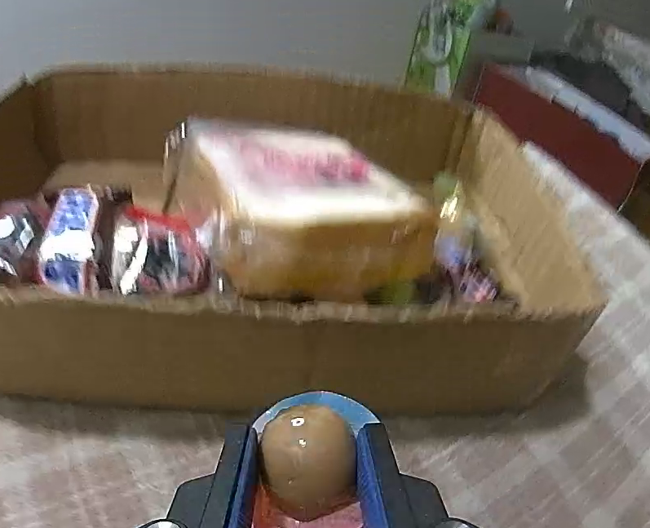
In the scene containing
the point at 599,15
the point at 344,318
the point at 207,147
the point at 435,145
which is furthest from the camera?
the point at 599,15

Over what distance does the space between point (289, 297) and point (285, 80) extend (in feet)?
0.448

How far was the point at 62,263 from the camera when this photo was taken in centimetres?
15.0

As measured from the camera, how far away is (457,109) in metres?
0.272

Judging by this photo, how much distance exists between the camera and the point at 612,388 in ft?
0.694

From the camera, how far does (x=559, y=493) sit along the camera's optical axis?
167 mm

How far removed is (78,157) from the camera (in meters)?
0.264

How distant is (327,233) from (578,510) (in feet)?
0.473

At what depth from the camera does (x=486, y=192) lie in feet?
0.849

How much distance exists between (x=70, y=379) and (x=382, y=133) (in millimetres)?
210

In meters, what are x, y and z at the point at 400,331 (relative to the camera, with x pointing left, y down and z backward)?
(-0.021, 0.019, -0.140)

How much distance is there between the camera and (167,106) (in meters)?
0.257

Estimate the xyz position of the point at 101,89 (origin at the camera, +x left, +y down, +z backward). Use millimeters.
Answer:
(121, -98, -245)

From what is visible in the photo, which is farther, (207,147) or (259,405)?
(207,147)

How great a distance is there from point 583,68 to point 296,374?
107.2cm

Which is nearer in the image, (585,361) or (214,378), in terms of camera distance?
(214,378)

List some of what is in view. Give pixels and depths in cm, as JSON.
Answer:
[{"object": "cardboard box", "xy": [236, 339], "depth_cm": 13.7}, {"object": "wrapped sandwich", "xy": [309, 212], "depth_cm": 17.1}]

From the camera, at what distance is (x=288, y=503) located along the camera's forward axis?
0.362 ft
